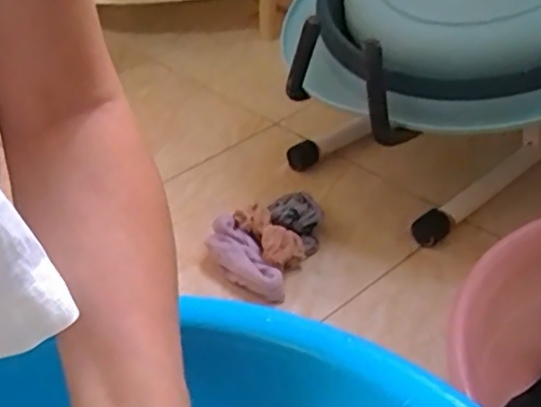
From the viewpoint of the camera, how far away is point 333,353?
36.6 cm

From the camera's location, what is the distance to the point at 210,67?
106.5cm

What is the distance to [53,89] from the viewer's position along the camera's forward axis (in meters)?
0.31

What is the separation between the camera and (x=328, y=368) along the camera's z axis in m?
0.37

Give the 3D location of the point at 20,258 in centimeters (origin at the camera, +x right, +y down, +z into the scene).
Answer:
(-10.6, 2.3, 26.8)

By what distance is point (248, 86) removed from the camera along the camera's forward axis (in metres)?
1.02

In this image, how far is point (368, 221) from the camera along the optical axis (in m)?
0.73

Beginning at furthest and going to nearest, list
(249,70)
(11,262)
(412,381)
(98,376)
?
(249,70) > (412,381) > (98,376) > (11,262)

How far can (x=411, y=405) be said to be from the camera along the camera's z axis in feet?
1.12

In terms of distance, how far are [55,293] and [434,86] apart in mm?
432

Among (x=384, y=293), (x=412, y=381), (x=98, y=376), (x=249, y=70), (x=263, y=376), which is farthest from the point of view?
(x=249, y=70)

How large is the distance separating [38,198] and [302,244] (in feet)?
1.26

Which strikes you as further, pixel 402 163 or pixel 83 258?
pixel 402 163

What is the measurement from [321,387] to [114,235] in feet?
0.49

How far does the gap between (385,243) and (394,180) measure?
11.6 cm

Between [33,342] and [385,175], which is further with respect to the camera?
[385,175]

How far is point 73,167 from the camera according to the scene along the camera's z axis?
0.32m

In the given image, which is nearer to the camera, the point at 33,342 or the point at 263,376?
the point at 33,342

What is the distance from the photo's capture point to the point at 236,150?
34.00 inches

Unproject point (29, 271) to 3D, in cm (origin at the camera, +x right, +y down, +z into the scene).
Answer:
(-10.4, 2.9, 27.4)

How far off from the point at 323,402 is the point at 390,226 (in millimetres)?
372

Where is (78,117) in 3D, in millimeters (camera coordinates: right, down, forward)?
(-95, -42, 323)

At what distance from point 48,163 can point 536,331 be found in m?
0.43
